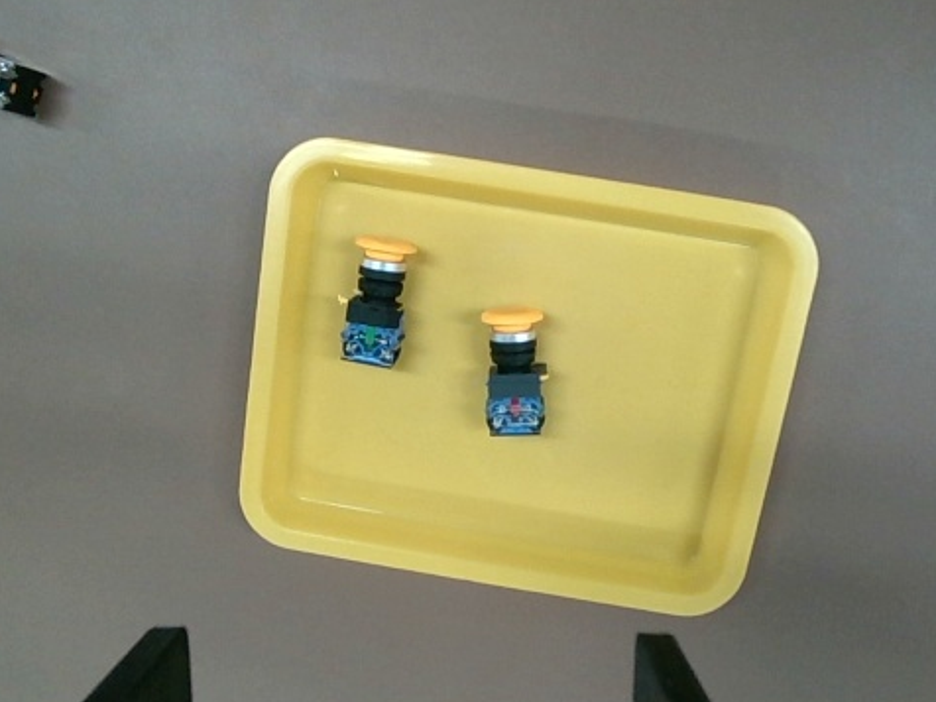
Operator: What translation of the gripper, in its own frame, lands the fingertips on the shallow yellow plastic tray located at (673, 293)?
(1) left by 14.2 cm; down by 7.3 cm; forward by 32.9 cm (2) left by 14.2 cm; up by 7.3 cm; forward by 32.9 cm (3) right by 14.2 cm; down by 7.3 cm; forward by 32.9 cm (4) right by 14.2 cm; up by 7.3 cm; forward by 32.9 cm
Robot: 4
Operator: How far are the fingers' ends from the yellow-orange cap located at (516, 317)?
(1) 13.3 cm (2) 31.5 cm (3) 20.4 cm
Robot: 2
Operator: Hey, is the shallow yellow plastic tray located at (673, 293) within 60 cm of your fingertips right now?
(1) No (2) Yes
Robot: 2
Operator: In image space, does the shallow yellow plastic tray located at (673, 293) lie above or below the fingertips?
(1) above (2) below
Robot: 1
